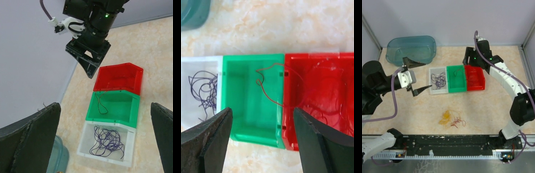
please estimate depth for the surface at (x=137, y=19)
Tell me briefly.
The surface at (x=137, y=19) sits about 82.9 cm away.
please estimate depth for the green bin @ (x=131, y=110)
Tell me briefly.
The green bin @ (x=131, y=110) sits about 52.9 cm away.
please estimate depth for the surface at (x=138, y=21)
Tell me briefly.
The surface at (x=138, y=21) sits about 81.2 cm away.
